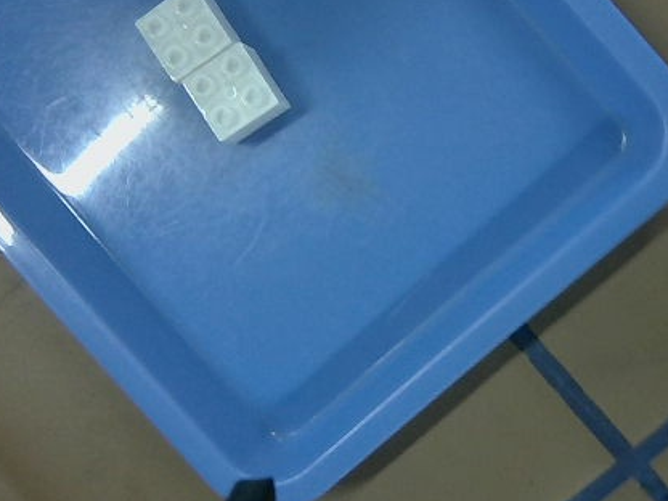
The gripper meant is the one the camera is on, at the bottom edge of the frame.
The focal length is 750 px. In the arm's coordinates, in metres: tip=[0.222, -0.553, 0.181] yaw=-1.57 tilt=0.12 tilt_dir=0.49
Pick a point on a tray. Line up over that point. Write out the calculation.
Tray: at (283, 291)
Spot straight below the gripper: (495, 346)
Gap right in the image ≈ -0.099 m
Gap up in the image ≈ 0.027 m
Image right, in the arm's axes = (cos(yaw), sin(yaw)) = (cos(-1.57), sin(-1.57)) = (0.001, -1.000)
Image up, in the arm's axes = (-sin(yaw), cos(yaw)) = (1.000, 0.001)
Move = gap right × image right + gap up × image up = -0.099 × (0.001, -1.000) + 0.027 × (1.000, 0.001) = (0.027, 0.099) m
New position = tip + move = (0.222, -0.553) + (0.027, 0.099) = (0.249, -0.454) m
Distance to move = √(0.027² + 0.099²) = 0.103 m
Lined up to begin with (within 0.02 m)? 0.103 ≥ 0.02, so no
